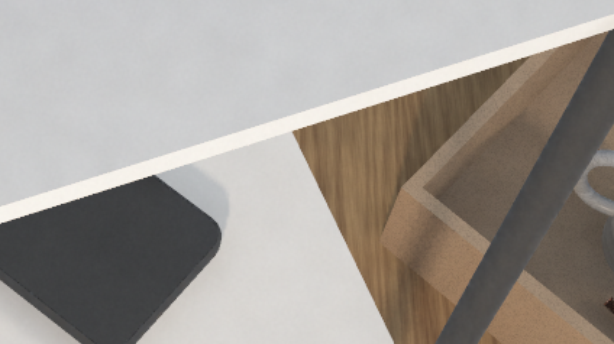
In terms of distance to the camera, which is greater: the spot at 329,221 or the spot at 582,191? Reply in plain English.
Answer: The spot at 582,191 is deeper.
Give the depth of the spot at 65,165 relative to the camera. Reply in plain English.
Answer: Close to 0.360 m.
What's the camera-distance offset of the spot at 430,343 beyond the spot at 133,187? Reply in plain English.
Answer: Looks like 0.322 m.
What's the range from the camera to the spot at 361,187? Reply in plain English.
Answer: I'd estimate 1.045 m.
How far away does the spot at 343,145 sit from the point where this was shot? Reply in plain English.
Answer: Approximately 1.058 m.
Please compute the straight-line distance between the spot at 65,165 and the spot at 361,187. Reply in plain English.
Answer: Around 0.690 m.
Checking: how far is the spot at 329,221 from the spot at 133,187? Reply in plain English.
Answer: 0.085 m or so.
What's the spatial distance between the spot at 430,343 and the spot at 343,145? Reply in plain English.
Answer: About 0.146 m apart.
